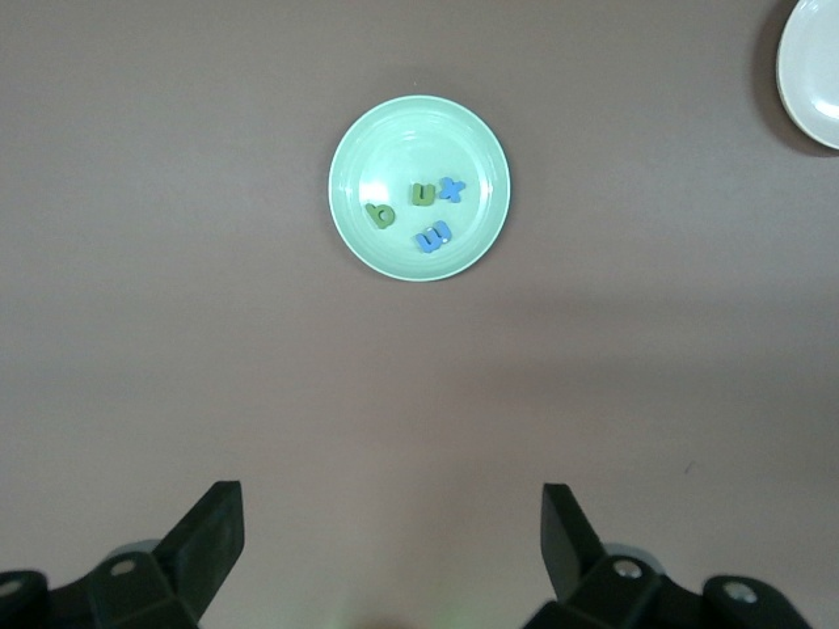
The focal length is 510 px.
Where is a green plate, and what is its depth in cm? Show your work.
Pixel: (407, 130)
Opposite edges: (419, 96), (419, 281)
Apparent size = 281 - 96 = 185 px
Actual size ≈ 19.9 cm
Depth = focal length · actual size / apparent size = 510 · 19.9 / 185 = 54.9 cm
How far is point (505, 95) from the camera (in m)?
0.563
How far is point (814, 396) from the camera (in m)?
0.620
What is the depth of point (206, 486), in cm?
64.4
